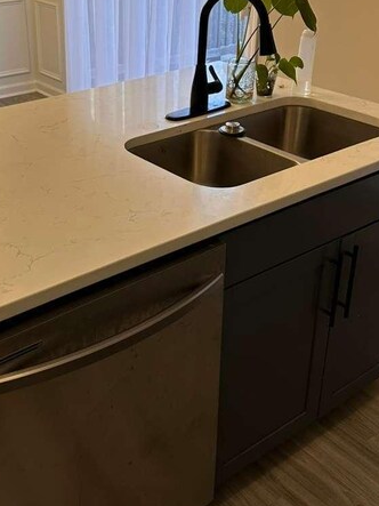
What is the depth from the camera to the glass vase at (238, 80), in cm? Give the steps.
Opposite edges: (241, 57), (239, 104)
True size parallel to the image plane ≈ 14.7 cm
Size in pixels = √((241 − 239)² + (104 − 57)²) = 47 px
Focal length ≈ 660 px
Distance from the camera = focal length × true size / size in pixels = 660 × 14.7 / 47 = 206.4 cm
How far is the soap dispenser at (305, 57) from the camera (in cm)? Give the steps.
Opposite edges: (308, 29), (302, 94)
True size parallel to the image plane ≈ 20.8 cm
Size in pixels = √((308 − 302)² + (94 − 29)²) = 65 px
Distance from the camera = focal length × true size / size in pixels = 660 × 20.8 / 65 = 211.2 cm
